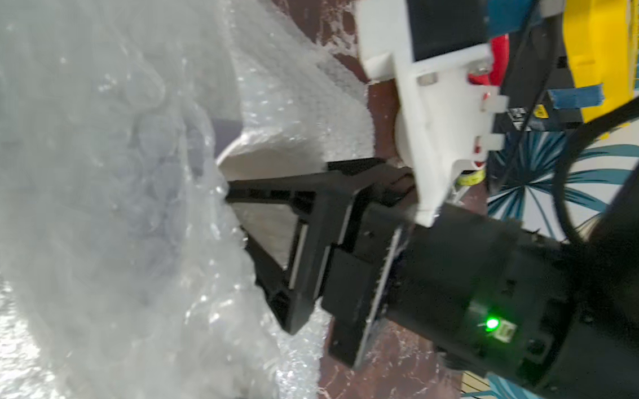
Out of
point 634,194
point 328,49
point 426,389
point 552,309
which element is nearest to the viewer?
point 634,194

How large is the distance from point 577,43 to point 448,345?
46.9 centimetres

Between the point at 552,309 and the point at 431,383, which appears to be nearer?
the point at 552,309

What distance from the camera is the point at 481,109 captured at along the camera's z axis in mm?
172

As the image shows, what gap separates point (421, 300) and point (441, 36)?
0.096 metres

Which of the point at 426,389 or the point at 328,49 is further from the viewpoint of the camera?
the point at 426,389

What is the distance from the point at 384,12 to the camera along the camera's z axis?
15.4 cm

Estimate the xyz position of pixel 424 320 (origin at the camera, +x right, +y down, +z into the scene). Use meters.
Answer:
(0.041, 0.046, 0.165)

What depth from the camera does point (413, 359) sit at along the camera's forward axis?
56.5 cm

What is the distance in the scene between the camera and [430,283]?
0.530ft

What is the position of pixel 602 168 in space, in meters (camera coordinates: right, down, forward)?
(0.472, -0.050, 0.750)

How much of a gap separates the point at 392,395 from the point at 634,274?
1.479 ft

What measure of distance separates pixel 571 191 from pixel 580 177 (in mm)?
26

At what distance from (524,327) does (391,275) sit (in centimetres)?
4.7

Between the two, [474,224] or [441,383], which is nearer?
[474,224]

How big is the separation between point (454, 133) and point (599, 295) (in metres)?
0.070

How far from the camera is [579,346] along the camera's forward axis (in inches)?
5.73

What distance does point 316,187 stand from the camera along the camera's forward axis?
0.151 meters

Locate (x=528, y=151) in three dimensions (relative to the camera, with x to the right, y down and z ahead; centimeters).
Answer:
(39.0, -8.6, 81.5)

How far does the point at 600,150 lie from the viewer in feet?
2.475

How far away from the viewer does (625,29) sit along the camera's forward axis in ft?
1.616

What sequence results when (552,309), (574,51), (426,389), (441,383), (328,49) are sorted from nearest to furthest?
(552,309) < (328,49) < (574,51) < (426,389) < (441,383)

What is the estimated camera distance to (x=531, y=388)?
6.17 inches
